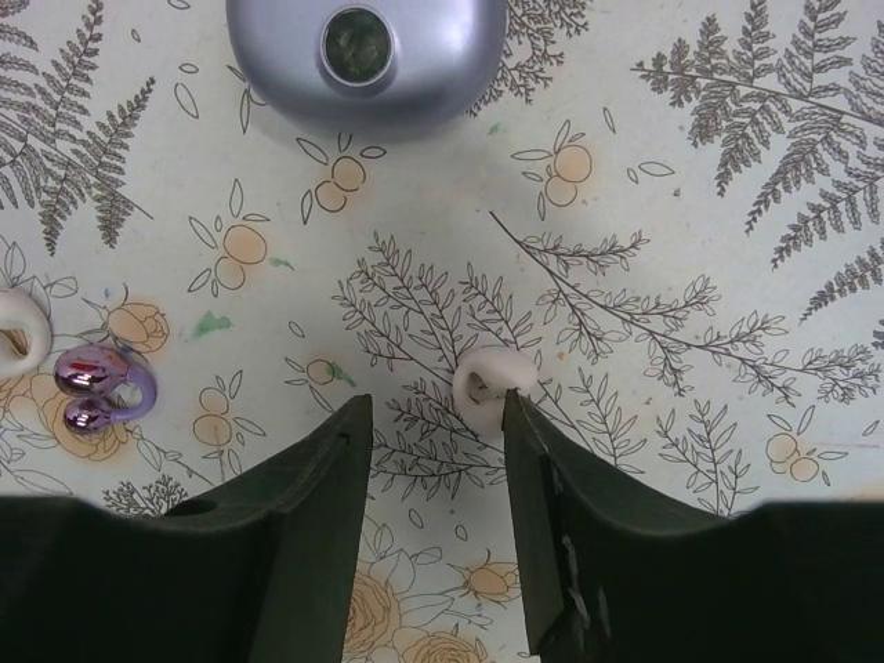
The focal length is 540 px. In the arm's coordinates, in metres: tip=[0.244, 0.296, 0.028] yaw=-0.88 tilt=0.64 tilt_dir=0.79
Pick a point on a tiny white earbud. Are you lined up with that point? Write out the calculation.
Tiny white earbud: pixel (489, 372)
Going straight down, the gripper lands at: (441, 389)
Gap right in the image ~ 0.014 m
Gap up in the image ~ 0.006 m
Image right, in the arm's axes = (cos(yaw), sin(yaw)) = (cos(-0.88), sin(-0.88)) = (0.637, -0.771)
Image up, in the arm's axes = (-sin(yaw), cos(yaw)) = (0.771, 0.637)
Move = gap right * image right + gap up * image up = 0.014 * (0.637, -0.771) + 0.006 * (0.771, 0.637) = (0.014, -0.007) m
Target = tip + move = (0.244, 0.296) + (0.014, -0.007) = (0.258, 0.289) m
Length of the move = sqrt(0.014**2 + (-0.007)**2) = 0.016 m
Lined up (within 0.02 m)? 0.016 < 0.02, so yes
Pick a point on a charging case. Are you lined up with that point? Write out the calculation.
Charging case: pixel (333, 62)
Going straight down, the gripper lands at: (441, 389)
Gap right in the image ~ -0.021 m
Gap up in the image ~ 0.084 m
Image right, in the arm's axes = (cos(yaw), sin(yaw)) = (cos(-0.88), sin(-0.88)) = (0.637, -0.771)
Image up, in the arm's axes = (-sin(yaw), cos(yaw)) = (0.771, 0.637)
Move = gap right * image right + gap up * image up = -0.021 * (0.637, -0.771) + 0.084 * (0.771, 0.637) = (0.051, 0.070) m
Target = tip + move = (0.244, 0.296) + (0.051, 0.070) = (0.295, 0.366) m
Length of the move = sqrt(0.051**2 + 0.070**2) = 0.087 m
Lined up (within 0.02 m)? 0.087 >= 0.02, so no
